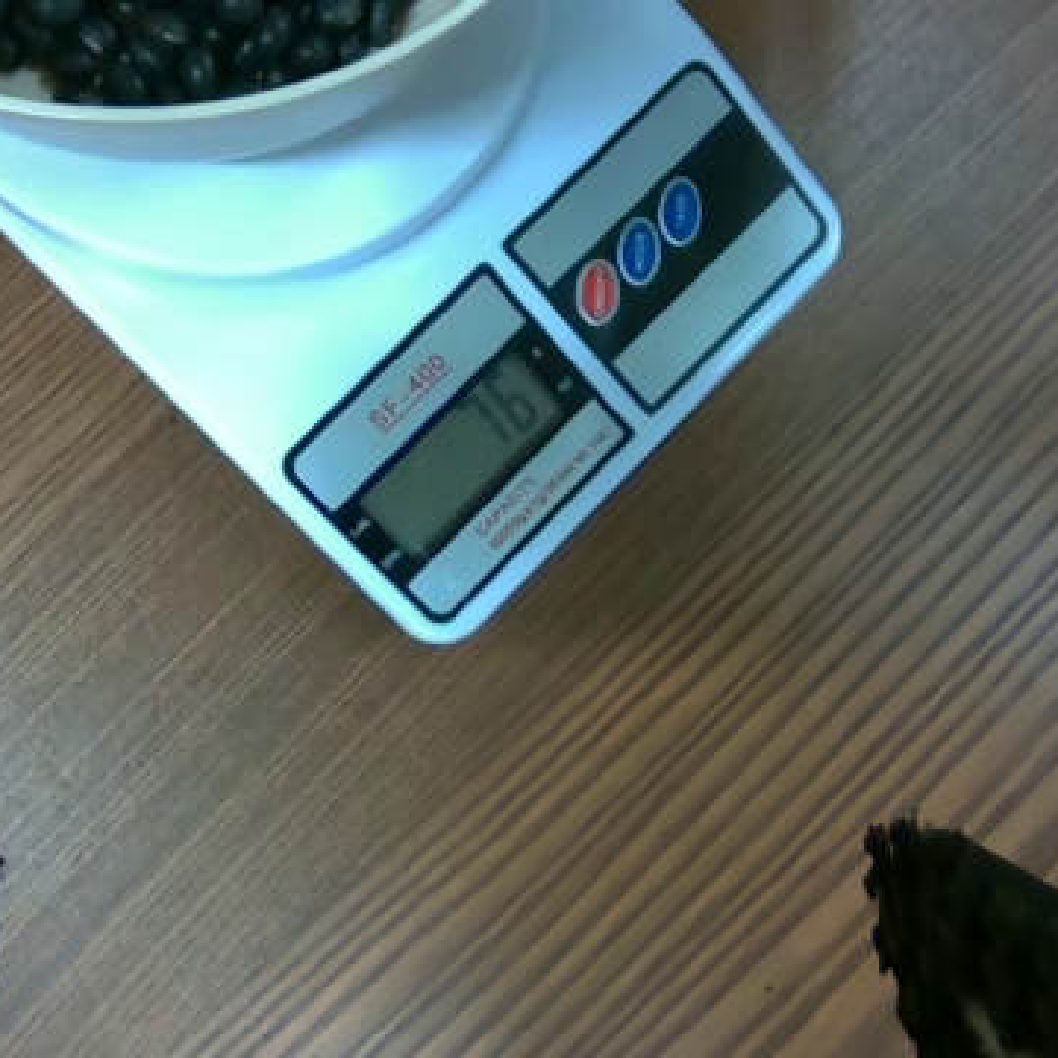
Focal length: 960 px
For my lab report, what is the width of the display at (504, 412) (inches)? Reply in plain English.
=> The display at (504, 412) is approximately 0.8 inches in width.
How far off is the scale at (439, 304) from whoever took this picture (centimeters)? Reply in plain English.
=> From the viewpoint of this photo, the scale at (439, 304) is 22.1 centimeters away.
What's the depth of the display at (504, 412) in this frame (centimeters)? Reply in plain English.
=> Looking through the camera, the display at (504, 412) is about 22.8 centimeters away.
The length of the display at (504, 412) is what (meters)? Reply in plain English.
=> The real-world length of the display at (504, 412) comes to approximately 0.050 meters.
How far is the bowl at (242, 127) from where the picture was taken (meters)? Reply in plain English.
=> The bowl at (242, 127) sits 0.144 meters from the camera.
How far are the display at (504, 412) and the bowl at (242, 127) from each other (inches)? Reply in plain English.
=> Taking depth into account, the display at (504, 412) and the bowl at (242, 127) are 3.9 inches apart.
